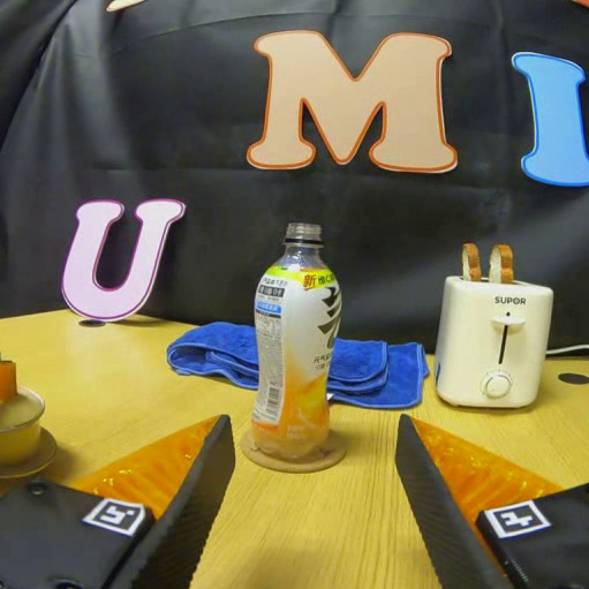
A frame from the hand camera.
If the robot turns its camera a little to the left, does the white toaster move toward the middle of the view?
(A) yes
(B) no
B
In a left-right mirrored copy of the photo, which side of the white toaster is the bottle @ (295, 303) on, left or right?
(A) left
(B) right
B
If the white toaster and the bottle @ (295, 303) were towed in a line straight toward the camera, would the bottle @ (295, 303) be in front?
(A) no
(B) yes
B
